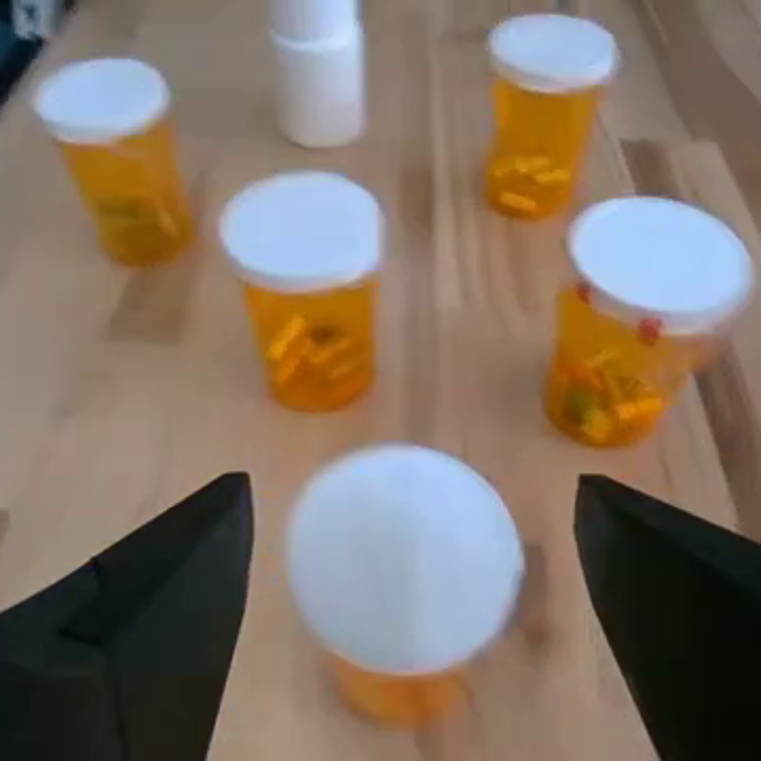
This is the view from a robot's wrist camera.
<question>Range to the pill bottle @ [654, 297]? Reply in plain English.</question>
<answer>The pill bottle @ [654, 297] sits 17 centimetres from the camera.</answer>
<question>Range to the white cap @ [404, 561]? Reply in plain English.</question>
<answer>The white cap @ [404, 561] sits 13 centimetres from the camera.</answer>
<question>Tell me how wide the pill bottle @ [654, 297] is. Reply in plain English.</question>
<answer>To fit around the pill bottle @ [654, 297], the fingers should spread 4 centimetres.</answer>
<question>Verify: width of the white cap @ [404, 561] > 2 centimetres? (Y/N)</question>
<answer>Y</answer>
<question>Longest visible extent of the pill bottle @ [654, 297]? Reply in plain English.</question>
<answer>Measured end to end, the pill bottle @ [654, 297] is approximately 7 centimetres.</answer>
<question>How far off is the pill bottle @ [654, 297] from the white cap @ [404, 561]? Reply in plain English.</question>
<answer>The distance separating the white cap @ [404, 561] and the pill bottle @ [654, 297] is roughly 9 centimetres.</answer>
